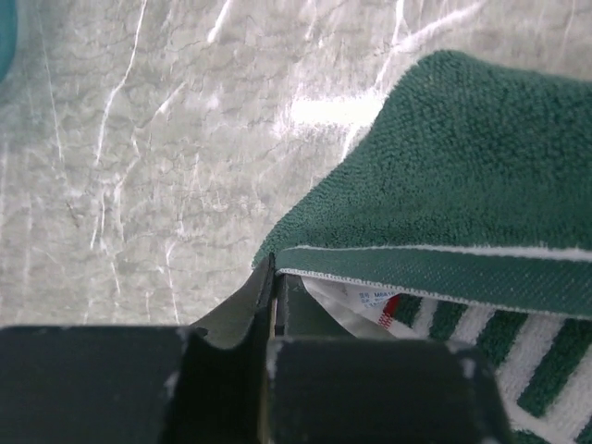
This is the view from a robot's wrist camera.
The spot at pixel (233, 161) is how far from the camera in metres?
Roughly 0.168 meters from the viewpoint.
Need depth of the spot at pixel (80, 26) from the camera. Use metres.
It's roughly 0.195 meters from the lens.
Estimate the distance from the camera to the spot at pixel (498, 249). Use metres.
Roughly 0.113 meters.
